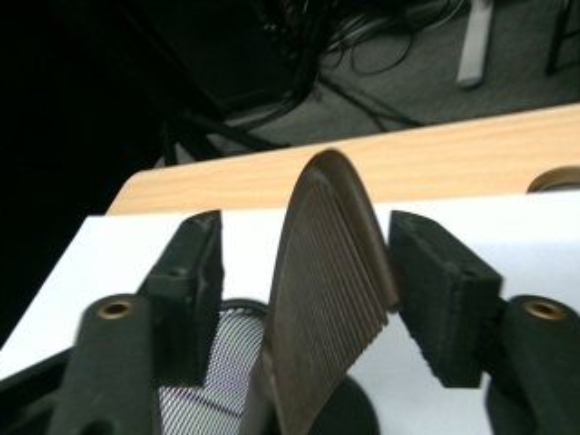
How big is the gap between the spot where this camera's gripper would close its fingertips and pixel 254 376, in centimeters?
7.9

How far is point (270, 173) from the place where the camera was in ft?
1.429

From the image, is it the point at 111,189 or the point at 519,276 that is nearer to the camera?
the point at 519,276

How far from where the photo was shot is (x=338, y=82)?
159.6 centimetres

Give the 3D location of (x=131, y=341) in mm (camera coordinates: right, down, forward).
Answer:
(-25, 19, 60)

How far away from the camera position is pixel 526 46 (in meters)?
1.223

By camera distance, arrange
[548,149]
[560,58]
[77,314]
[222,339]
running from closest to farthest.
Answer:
[222,339]
[548,149]
[77,314]
[560,58]

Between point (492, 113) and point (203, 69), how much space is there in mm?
1054

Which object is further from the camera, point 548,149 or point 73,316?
point 73,316

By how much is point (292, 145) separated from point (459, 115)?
23.13 inches

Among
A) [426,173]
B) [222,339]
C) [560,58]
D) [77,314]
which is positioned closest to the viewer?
[222,339]

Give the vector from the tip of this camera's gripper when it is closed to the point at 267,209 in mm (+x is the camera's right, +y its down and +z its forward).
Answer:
(-27, -15, 290)

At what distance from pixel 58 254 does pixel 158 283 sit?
134.0 cm

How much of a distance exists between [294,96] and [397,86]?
0.420m

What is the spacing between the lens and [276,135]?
1603 mm

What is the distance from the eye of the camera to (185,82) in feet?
4.679

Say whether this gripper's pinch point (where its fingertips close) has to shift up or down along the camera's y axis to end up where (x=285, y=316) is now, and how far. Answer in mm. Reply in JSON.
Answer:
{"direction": "down", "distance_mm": 20}

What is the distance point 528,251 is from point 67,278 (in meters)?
0.480

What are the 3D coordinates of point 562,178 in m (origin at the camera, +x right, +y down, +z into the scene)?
(0.186, -0.027, 0.277)

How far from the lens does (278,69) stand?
61.82 inches

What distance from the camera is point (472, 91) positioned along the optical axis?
1.225 m

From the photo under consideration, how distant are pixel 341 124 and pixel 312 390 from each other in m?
1.419

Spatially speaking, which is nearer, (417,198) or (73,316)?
(417,198)

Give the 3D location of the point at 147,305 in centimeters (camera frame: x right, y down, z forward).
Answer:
(-2.5, 1.6, 6.9)

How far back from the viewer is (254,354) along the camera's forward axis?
217 mm

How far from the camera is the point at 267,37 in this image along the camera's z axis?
1.463 m

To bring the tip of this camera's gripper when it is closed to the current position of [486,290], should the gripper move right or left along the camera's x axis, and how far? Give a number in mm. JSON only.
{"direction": "right", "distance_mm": 32}
